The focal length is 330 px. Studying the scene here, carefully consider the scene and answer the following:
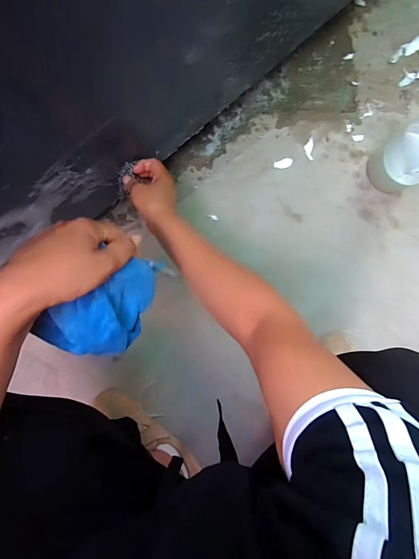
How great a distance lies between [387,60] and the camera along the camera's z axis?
66.1 cm

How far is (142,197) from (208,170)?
9.37 inches

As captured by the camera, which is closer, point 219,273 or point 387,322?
point 219,273

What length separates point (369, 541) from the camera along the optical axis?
0.137 metres

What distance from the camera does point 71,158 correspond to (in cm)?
40.0

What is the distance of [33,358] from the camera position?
2.150 feet

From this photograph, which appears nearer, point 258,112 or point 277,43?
point 277,43

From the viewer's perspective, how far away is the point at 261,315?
354mm

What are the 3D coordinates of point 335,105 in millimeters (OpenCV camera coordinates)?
(273, -379, 666)

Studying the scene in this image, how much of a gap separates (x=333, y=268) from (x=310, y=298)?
8.3cm

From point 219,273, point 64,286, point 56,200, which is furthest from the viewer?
point 56,200

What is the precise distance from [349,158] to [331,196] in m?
0.090

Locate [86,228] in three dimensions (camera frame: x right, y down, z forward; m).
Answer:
(-0.111, -0.048, 0.312)

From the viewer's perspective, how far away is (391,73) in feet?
2.172

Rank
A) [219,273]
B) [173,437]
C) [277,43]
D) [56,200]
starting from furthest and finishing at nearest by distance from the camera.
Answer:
[173,437]
[277,43]
[56,200]
[219,273]

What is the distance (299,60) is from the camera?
0.657 metres

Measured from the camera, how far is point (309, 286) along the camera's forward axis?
2.191ft

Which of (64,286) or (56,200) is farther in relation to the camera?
(56,200)

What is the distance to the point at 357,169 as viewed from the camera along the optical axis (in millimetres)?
663

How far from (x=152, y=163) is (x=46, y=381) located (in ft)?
1.467

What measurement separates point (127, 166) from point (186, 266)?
201 millimetres

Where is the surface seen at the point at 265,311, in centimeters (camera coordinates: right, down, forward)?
(6.3, 3.4, 35.4)

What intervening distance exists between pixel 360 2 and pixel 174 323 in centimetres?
80.1
